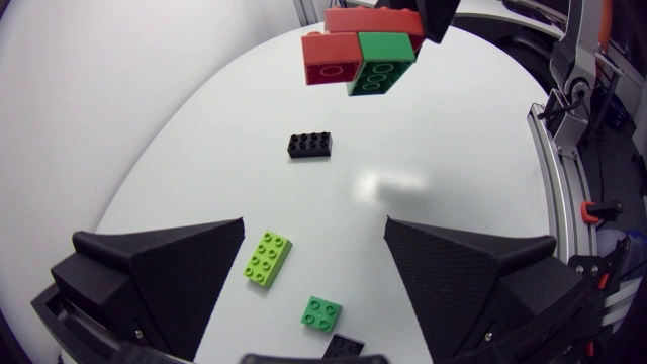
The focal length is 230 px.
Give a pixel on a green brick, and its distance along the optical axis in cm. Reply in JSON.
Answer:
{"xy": [321, 312], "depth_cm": 19.2}

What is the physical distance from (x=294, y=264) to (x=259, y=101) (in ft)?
1.199

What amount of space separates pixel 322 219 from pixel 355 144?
0.423ft

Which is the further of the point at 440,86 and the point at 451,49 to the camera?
the point at 451,49

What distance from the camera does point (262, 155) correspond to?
1.237 feet

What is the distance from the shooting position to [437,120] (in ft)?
1.081

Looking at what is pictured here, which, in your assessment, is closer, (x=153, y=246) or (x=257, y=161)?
(x=153, y=246)

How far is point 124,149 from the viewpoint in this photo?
18.59 inches

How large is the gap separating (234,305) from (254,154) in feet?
0.805

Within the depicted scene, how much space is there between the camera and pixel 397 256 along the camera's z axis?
0.093 metres

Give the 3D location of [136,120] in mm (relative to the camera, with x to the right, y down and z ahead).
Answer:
(-490, -122, 493)

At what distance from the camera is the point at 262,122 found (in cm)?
43.5

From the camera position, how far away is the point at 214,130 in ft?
1.531

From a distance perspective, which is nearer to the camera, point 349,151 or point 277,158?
point 349,151

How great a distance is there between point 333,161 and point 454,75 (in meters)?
0.335

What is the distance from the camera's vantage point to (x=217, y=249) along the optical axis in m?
0.081

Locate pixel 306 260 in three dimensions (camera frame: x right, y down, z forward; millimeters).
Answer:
(-7, 111, 250)

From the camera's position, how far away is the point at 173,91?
1.931ft
